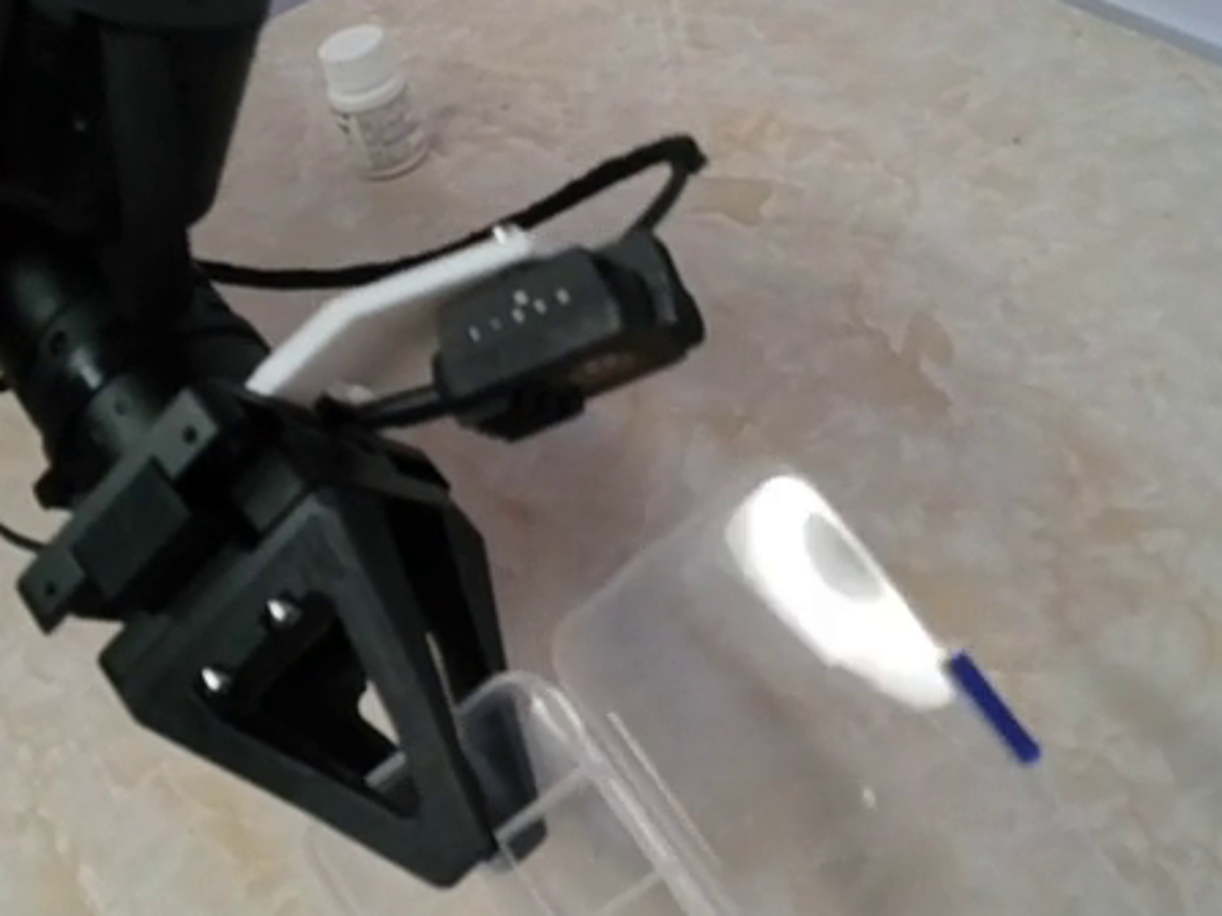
A speaker who always confuses left and right asks for 'the left one' of the small white bottle at pixel (367, 86) and the lid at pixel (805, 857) in this picture. Which do they actually want, the lid or the small white bottle at pixel (367, 86)?
Answer:
the lid
Turn the picture a quarter turn clockwise: would the small white bottle at pixel (367, 86) be above or below the lid?
Answer:
above
A list sorted from nearest to farthest from the camera puts the lid before the small white bottle at pixel (367, 86). Is that order correct or wrong?
Answer:
correct
Viewing this photo on a small screen that starts at the top and scrolls down, which of the small white bottle at pixel (367, 86) or the lid comes into view first?
Answer:
the small white bottle
To bring the camera into contact with one of the lid or the small white bottle at pixel (367, 86), which needs less travel?
Answer:
the lid
